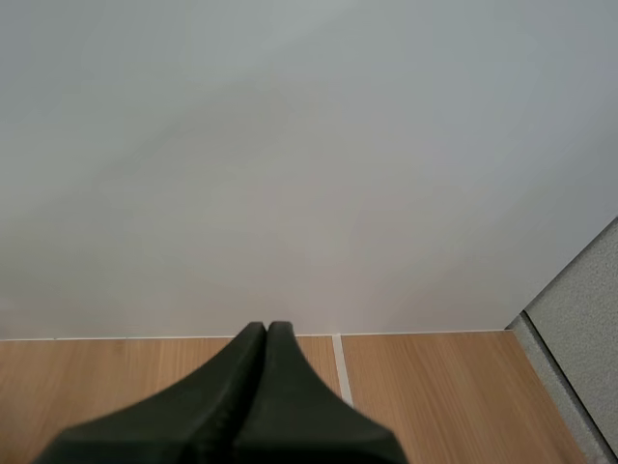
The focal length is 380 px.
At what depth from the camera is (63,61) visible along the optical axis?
22.9cm

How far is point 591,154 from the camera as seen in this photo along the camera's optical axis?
0.329 meters

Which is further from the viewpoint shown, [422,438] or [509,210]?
[422,438]

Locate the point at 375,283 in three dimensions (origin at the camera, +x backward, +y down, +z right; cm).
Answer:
(-43.7, 5.6, 7.4)

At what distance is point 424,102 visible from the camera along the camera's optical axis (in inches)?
10.89

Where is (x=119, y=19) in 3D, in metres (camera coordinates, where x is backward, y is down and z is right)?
(-0.217, -0.126, -0.112)

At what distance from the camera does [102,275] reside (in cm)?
37.8

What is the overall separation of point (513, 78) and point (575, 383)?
0.391 metres

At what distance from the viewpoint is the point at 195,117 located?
0.265m

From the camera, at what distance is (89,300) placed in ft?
1.329

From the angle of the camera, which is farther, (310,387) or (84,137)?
(84,137)

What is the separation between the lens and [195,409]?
2.38 inches

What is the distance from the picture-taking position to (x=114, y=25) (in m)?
0.218

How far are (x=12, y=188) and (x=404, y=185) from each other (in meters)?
0.320

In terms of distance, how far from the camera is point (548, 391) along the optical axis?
1.603 feet

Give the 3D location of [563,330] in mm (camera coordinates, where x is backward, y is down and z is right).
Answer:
(-471, 120, 321)

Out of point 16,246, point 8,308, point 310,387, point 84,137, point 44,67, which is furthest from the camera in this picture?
point 8,308

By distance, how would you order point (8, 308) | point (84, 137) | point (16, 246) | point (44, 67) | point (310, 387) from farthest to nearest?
point (8, 308) → point (16, 246) → point (84, 137) → point (44, 67) → point (310, 387)

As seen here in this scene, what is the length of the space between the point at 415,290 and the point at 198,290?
0.839 feet

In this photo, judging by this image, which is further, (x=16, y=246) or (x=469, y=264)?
(x=469, y=264)

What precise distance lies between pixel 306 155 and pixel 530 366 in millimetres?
452

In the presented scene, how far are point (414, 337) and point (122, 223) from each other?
40.2 centimetres

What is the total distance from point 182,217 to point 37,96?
5.29 inches
